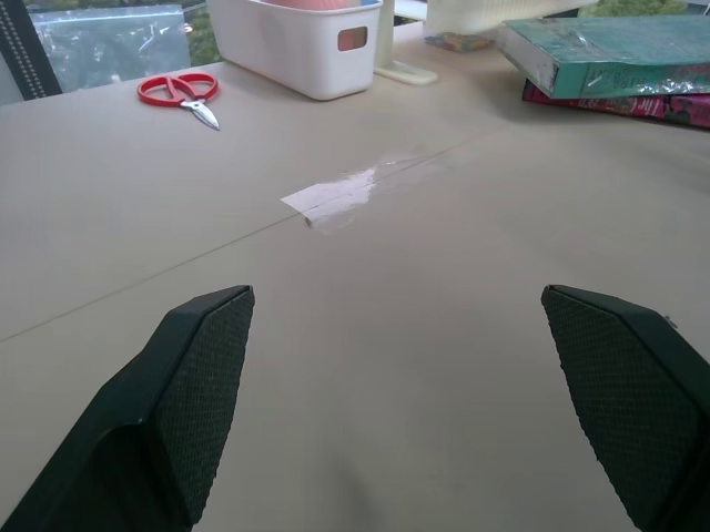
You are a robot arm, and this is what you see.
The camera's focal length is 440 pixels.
**Question:** What is the depth value of the surface at (428,484)? In m, please.
**Answer:** 0.149

**Question:** Find which of the surface at (209,192) and the surface at (184,450) lies farther from the camera.
**Answer:** surface at (209,192)

**Question:** Estimate how far the surface at (676,71) lies from the surface at (656,418) in the physical scene. In m, please.
**Answer:** 0.436

**Question:** what is distance of the surface at (215,371) to the camera
In m, please.
**Answer:** 0.077

**Question:** the depth at the surface at (676,71)? In m, please.
**Answer:** 0.377

**Question:** How big is the depth gap between the surface at (629,121) and the surface at (656,418)? In m, please.
**Answer:** 0.351

